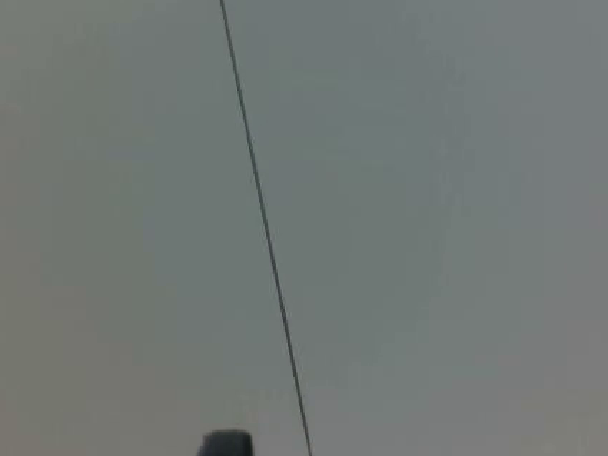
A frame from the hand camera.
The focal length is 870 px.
- What distance is the surface at (468,163) from the camera at?
- 50.6 cm
- What distance is the surface at (298,196) from the camera at?
- 51.8 cm
- What distance is the surface at (492,165) from the camera at?
- 50.5 cm
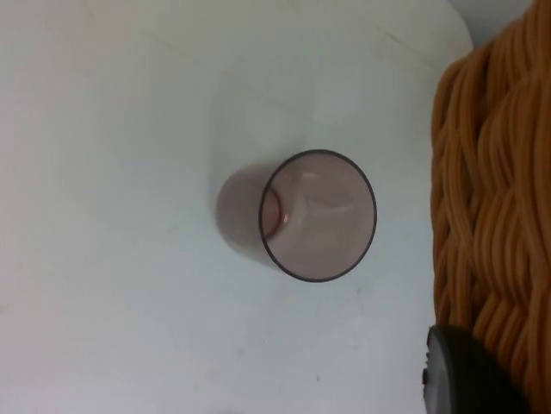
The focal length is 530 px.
- What distance is the surface at (379,161) from the camera at?
- 41.0 cm
- What distance is the surface at (365,384) from the camera at?
- 40.6 cm
- What distance is the surface at (373,186) from the camera at?
- 40.8 cm
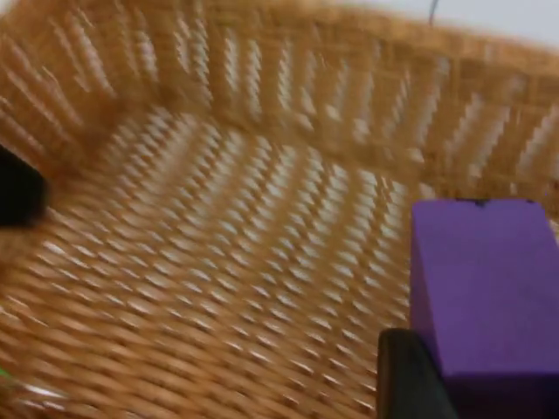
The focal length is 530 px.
- What distance is the surface at (422,394) from the camera at?
- 8.5 cm
- What distance is the surface at (483,334) from the camera at?
- 10.0 cm
- What distance is the surface at (548,393) from the camera at?
- 10.1 cm
